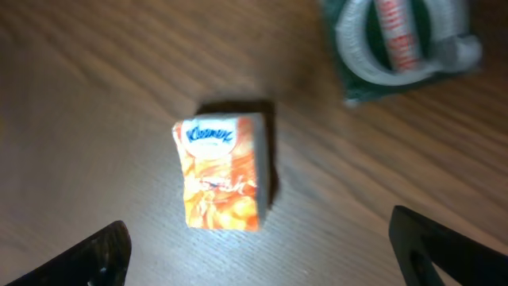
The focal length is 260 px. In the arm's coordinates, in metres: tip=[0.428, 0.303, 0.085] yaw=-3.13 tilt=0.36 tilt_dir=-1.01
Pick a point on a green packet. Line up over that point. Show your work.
Green packet: at (406, 44)
Spot straight below the gripper: (277, 176)
Gap right in the image ≈ 0.067 m
Gap up in the image ≈ 0.080 m
Image right, in the arm's axes = (cos(yaw), sin(yaw)) = (cos(-3.13), sin(-3.13)) = (-1.000, -0.012)
Image up, in the arm's axes = (-sin(yaw), cos(yaw)) = (0.012, -1.000)
Move = gap right * image right + gap up * image up = 0.067 * (-1.000, -0.012) + 0.080 * (0.012, -1.000) = (-0.066, -0.081) m
Target = tip + move = (0.428, 0.303) + (-0.066, -0.081) = (0.362, 0.222) m
Distance to move = sqrt((-0.066)^2 + (-0.081)^2) = 0.104 m
Lined up to begin with (within 0.02 m)? 0.104 >= 0.02, so no
